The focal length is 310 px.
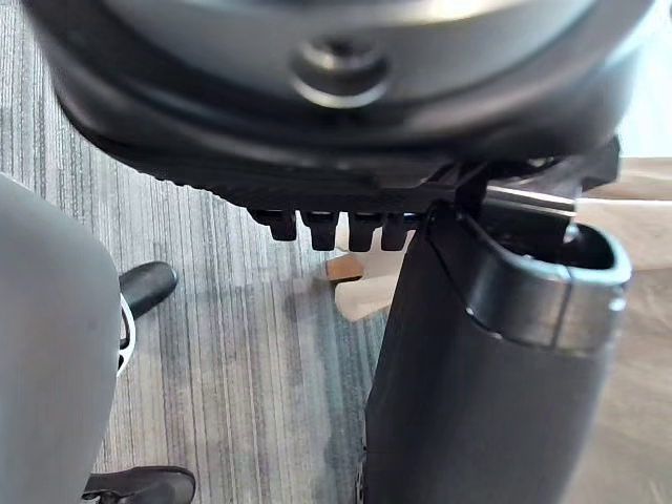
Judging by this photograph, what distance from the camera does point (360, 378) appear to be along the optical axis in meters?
0.673

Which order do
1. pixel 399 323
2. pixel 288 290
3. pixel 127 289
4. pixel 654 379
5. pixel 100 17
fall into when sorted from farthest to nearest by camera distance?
pixel 288 290
pixel 127 289
pixel 654 379
pixel 399 323
pixel 100 17

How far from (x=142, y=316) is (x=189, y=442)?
23.5cm

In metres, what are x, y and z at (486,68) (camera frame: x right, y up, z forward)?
(0.019, 0.028, 0.043)

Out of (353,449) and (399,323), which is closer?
(399,323)

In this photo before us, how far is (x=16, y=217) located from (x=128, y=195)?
45.3 centimetres

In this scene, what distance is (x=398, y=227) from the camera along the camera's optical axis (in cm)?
10.6

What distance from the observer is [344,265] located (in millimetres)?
592

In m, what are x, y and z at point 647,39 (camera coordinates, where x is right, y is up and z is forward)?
(0.040, 0.031, 0.040)

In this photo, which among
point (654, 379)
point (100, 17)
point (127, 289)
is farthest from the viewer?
point (127, 289)

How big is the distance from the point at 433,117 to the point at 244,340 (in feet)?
1.964

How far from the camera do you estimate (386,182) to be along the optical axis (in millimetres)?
61

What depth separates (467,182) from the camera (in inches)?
2.34

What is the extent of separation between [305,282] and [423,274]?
575mm

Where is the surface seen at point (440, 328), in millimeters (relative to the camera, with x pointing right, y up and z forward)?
(16, -10, 55)

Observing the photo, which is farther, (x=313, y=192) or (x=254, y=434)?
(x=254, y=434)

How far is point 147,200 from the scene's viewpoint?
1.757 feet

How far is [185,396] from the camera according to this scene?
1.802 ft

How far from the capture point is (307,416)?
628mm

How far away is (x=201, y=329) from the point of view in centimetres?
56.0

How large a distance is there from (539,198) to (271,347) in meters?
0.603

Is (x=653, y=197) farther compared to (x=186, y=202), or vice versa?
(x=186, y=202)

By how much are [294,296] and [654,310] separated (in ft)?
1.719
